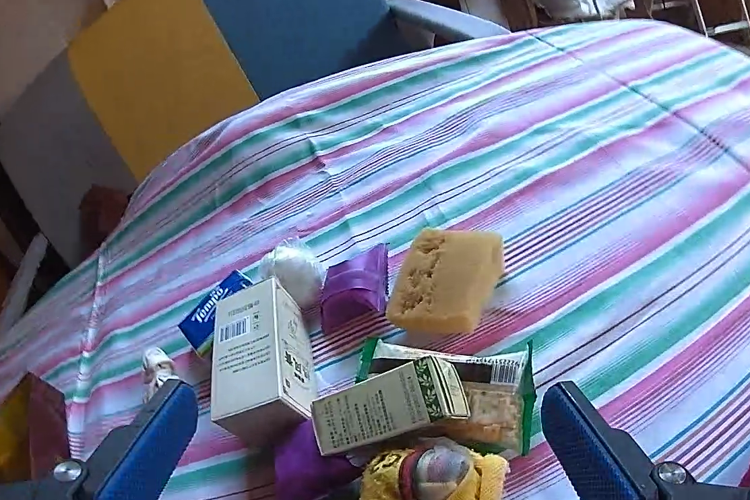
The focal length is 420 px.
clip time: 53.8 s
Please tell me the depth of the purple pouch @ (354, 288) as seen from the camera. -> Estimated at 272 mm.
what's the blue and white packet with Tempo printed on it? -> It looks like a pack of Tempo tissues.
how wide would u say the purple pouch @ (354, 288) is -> Around 50 mm, I'd say.
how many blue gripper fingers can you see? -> two
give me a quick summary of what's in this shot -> A gripper's two blue-tipped fingers face a pile of small boxes, packets and other household items on a striped tablecloth.
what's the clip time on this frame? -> 53.8 s
